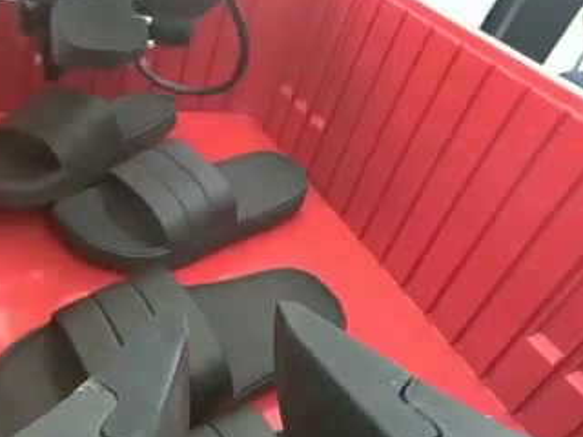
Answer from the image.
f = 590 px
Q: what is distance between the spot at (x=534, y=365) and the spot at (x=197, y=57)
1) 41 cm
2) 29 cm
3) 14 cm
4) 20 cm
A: 1)
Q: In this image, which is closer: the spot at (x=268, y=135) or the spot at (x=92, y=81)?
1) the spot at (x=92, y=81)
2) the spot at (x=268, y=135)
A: 1)
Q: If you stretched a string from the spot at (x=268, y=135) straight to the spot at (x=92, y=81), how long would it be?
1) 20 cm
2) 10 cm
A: 1)
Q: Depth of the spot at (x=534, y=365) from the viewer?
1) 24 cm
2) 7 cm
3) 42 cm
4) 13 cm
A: 3)
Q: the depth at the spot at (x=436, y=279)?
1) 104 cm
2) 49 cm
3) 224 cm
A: 2)
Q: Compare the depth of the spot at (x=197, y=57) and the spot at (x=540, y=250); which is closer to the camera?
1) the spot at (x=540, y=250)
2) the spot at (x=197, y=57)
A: 1)
